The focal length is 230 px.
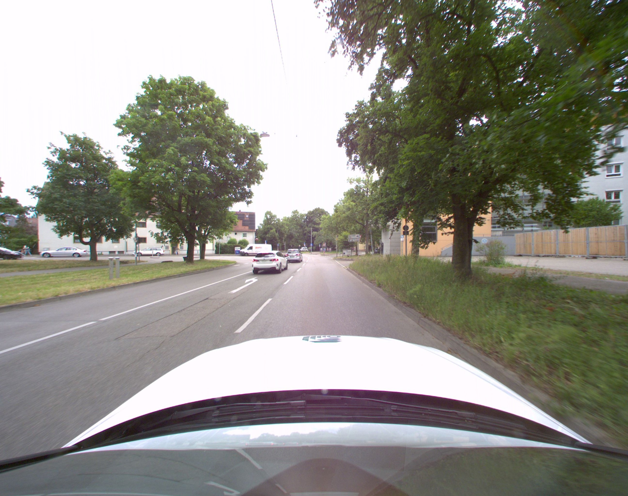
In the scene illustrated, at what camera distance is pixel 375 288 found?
27.6ft

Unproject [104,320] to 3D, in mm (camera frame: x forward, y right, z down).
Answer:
(5464, -4973, 1684)

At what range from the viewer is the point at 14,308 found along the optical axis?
6.56m

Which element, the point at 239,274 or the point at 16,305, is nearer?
the point at 16,305

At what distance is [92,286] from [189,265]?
32.7 feet

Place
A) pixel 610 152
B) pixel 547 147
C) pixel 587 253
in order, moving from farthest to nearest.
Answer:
pixel 587 253 > pixel 547 147 > pixel 610 152

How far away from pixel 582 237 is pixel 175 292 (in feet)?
85.2

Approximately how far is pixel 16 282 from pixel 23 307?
23.4ft

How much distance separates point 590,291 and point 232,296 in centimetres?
998

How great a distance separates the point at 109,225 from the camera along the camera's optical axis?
78.6 ft

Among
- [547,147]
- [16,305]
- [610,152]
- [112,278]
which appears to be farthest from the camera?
[112,278]

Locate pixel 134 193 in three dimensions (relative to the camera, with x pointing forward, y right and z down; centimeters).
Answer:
(1536, -1202, -344)

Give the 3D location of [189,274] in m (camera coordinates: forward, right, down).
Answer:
(15.36, -8.41, 1.78)

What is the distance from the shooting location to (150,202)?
64.7 feet

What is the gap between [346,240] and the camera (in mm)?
35128

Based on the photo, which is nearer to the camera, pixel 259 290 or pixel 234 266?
pixel 259 290

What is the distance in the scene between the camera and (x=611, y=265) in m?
12.8

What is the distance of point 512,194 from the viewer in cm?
785

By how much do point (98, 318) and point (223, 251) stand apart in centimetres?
4697

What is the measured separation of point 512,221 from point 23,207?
3364 centimetres

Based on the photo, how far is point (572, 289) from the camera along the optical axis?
589 cm

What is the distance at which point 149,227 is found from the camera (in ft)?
139
